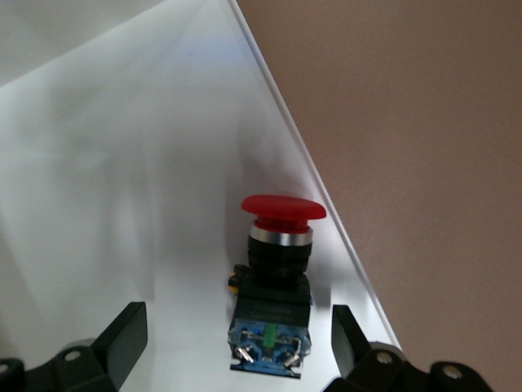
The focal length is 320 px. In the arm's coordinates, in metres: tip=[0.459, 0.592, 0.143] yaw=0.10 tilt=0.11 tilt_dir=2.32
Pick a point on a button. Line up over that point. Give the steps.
Button: at (274, 282)
Spot straight below the gripper: (242, 312)
Offset right in the picture ≈ 0.017 m
Offset up in the picture ≈ 0.020 m
Picture right, in the arm's axes = (cos(yaw), sin(yaw)) = (cos(0.10), sin(0.10)) = (0.995, 0.100)
Picture up, in the arm's axes = (-sin(yaw), cos(yaw)) = (-0.100, 0.995)
Move = offset right · picture right + offset up · picture up = 0.017 · (0.995, 0.100) + 0.020 · (-0.100, 0.995) = (0.015, 0.022) m
Target = tip + move = (0.459, 0.592) + (0.015, 0.022) = (0.474, 0.614) m
Length of the move = √(0.015² + 0.022²) = 0.027 m
Lined up before moving (within 0.02 m)? 0.027 ≥ 0.02, so no
